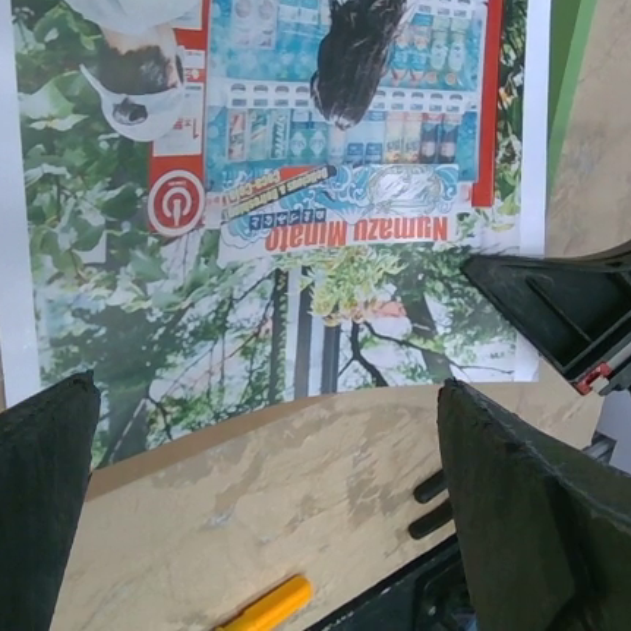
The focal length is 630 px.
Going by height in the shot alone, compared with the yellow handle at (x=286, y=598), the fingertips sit higher.
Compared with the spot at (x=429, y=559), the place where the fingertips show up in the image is higher.
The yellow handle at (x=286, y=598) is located 0.31 meters from the end effector's fingertips.
